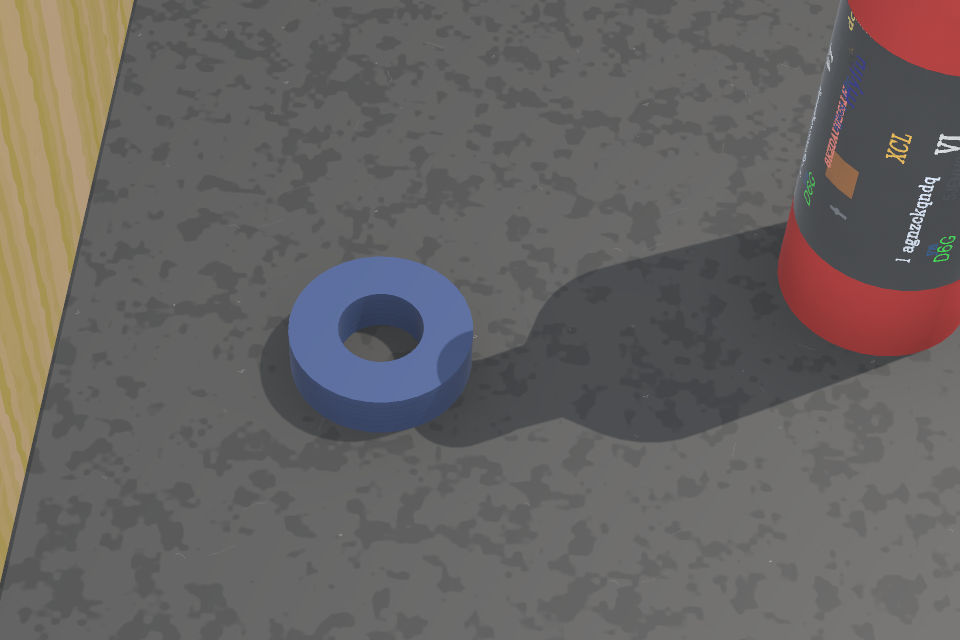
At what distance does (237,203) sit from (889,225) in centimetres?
26.0

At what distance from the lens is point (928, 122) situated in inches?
26.13

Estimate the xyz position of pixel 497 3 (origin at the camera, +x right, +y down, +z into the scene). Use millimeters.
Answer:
(8, -139, 877)

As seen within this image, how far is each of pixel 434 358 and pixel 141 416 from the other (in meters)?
0.110

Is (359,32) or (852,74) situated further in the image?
(359,32)

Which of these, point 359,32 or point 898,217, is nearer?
point 898,217

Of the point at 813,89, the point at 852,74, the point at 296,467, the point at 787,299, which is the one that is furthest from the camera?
the point at 813,89

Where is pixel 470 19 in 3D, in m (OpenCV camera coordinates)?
(-0.004, -0.131, 0.870)

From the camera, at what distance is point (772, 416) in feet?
2.441

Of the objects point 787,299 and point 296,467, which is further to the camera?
point 787,299

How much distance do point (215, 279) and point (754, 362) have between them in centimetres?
21.1

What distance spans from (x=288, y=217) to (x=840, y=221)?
0.221 meters

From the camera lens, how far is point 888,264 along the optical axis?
0.721 metres

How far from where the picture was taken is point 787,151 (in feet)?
2.716

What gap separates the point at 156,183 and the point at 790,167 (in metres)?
0.260

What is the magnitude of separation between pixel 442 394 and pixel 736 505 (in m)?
0.114

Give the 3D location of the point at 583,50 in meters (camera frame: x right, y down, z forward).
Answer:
(0.045, -0.116, 0.860)

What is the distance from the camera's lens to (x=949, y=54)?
639 millimetres

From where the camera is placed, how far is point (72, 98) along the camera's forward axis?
1.420 metres

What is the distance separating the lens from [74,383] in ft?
2.434

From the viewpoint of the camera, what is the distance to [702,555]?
2.314 ft

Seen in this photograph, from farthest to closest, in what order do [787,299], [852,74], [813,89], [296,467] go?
[813,89], [787,299], [296,467], [852,74]

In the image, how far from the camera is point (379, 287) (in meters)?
0.751
